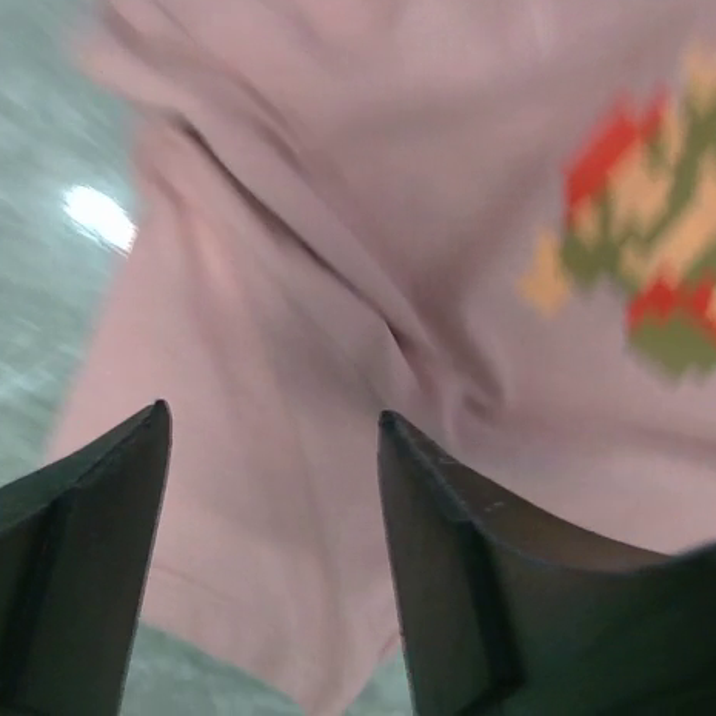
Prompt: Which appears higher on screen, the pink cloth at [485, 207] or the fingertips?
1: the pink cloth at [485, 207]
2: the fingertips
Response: 1: the pink cloth at [485, 207]

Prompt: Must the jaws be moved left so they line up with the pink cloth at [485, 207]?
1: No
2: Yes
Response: 1: No

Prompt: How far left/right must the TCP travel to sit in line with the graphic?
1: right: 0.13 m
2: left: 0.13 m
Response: 1: right: 0.13 m

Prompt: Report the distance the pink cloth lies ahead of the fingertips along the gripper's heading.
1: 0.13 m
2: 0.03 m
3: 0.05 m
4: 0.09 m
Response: 4: 0.09 m

